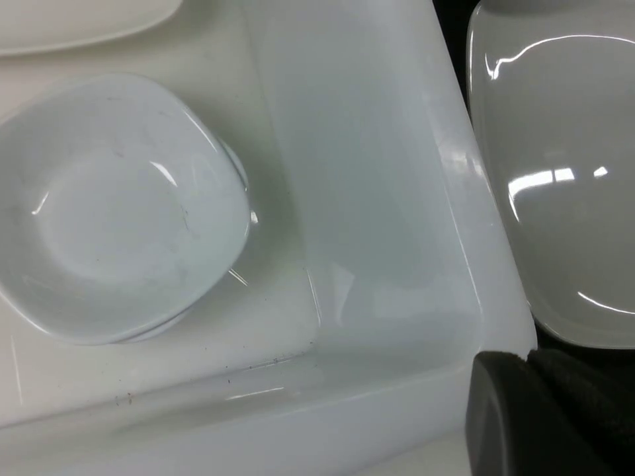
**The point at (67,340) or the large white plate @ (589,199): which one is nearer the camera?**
The point at (67,340) sits closer.

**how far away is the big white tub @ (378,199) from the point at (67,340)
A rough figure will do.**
Roughly 15 cm.

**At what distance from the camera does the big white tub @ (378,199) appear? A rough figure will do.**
It's about 26 cm away.

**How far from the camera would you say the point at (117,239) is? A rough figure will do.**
I'd estimate 29 cm.

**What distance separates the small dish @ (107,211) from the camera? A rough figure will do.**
Somewhere near 30 cm.

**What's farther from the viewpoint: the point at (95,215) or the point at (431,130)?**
The point at (95,215) is further.

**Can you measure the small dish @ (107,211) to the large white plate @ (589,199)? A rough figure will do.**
I get 31 cm.

